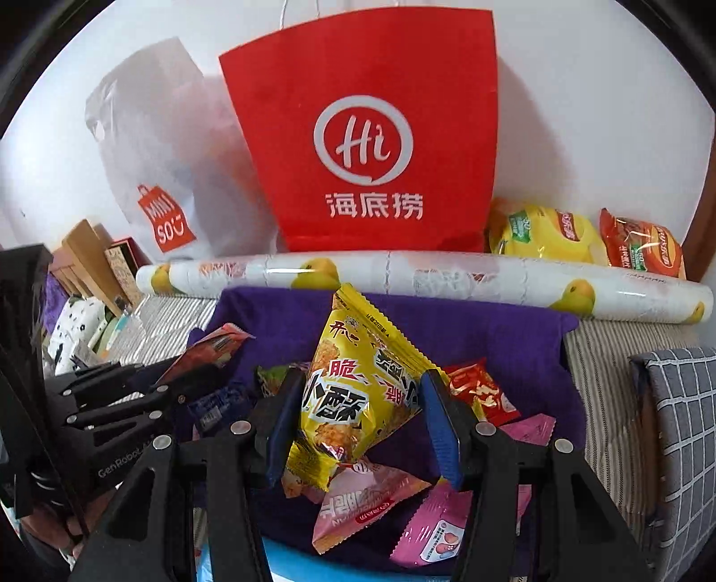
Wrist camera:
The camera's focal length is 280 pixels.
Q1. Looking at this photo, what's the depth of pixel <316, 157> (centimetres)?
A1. Depth: 22 cm.

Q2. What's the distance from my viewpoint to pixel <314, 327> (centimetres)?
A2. The camera is 26 cm from pixel <314, 327>.

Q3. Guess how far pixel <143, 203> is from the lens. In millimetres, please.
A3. 254 mm or so.

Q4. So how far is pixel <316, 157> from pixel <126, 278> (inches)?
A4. I get 28 in.

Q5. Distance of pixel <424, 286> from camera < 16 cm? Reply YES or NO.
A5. NO.

